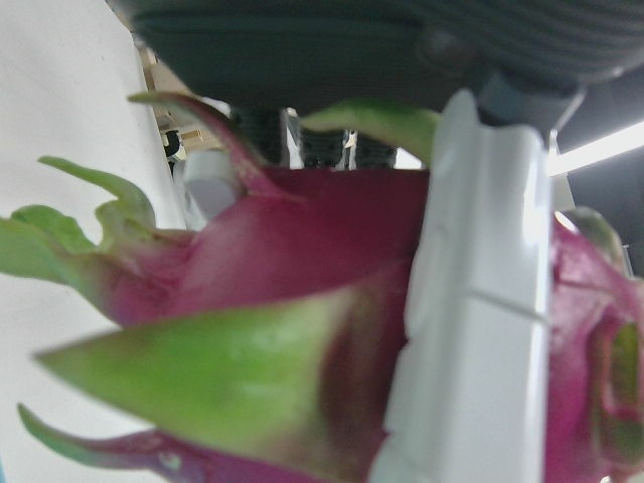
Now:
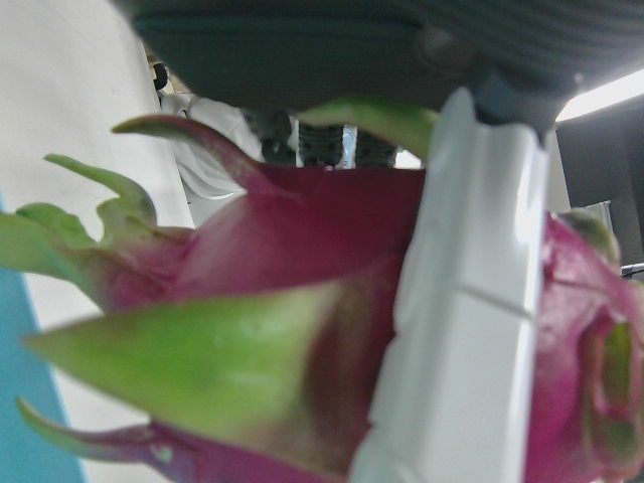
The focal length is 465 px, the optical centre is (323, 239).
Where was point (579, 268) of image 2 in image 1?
moved
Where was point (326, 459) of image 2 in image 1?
moved
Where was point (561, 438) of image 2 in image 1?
moved
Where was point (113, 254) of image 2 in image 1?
moved
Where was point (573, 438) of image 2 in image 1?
moved
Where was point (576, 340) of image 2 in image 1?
moved
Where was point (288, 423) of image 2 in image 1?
moved
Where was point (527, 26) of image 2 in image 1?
on the gripper
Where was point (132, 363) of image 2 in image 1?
moved
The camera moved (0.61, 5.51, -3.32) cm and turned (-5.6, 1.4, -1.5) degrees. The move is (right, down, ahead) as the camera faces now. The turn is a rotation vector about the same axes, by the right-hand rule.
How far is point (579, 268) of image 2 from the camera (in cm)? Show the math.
Match in image 1: it moved, so can't triangulate
Depth by eye ≈ 8.8 cm
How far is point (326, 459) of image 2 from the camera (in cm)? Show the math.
Match in image 1: it moved, so can't triangulate
Depth by eye ≈ 8.0 cm
